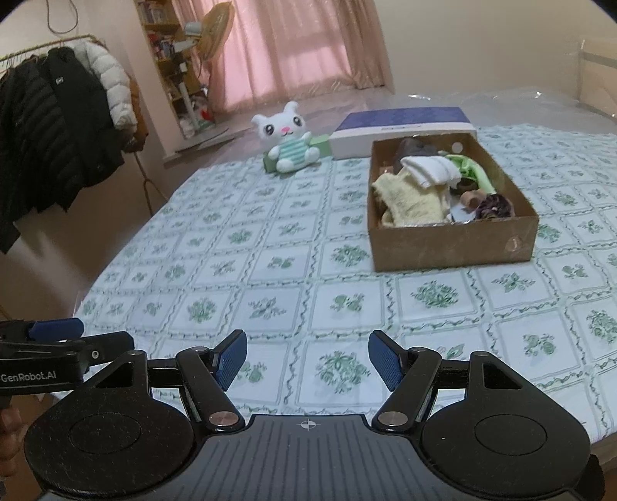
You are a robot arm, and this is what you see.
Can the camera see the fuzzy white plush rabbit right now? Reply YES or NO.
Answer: YES
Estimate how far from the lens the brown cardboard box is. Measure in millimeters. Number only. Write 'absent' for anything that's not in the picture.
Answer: 302
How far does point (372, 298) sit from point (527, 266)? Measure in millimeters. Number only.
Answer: 205
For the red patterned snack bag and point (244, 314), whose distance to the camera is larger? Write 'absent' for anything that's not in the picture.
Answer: absent
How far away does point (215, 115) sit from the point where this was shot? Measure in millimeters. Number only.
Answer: 2098
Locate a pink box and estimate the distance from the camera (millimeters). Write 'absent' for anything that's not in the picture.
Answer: absent
